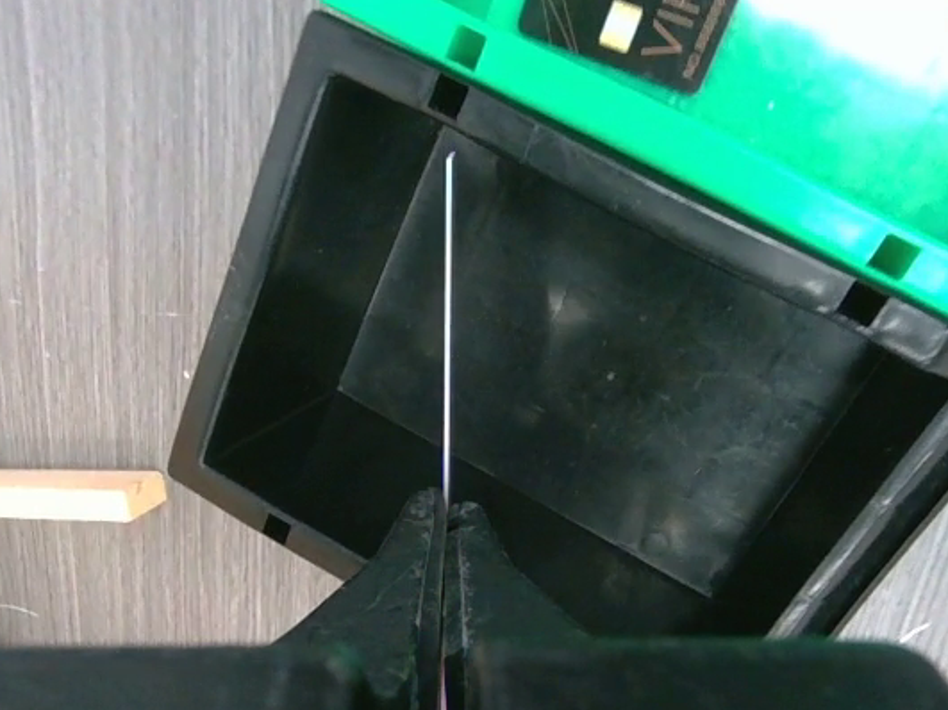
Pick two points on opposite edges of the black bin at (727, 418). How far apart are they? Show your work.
Real size ≈ 17.9 cm
Edges: (238, 246), (887, 565)
Size in pixels = √((887 - 238)² + (565 - 246)²) = 723 px
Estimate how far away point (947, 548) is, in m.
0.226
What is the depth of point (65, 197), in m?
0.280
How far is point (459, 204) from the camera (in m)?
0.238
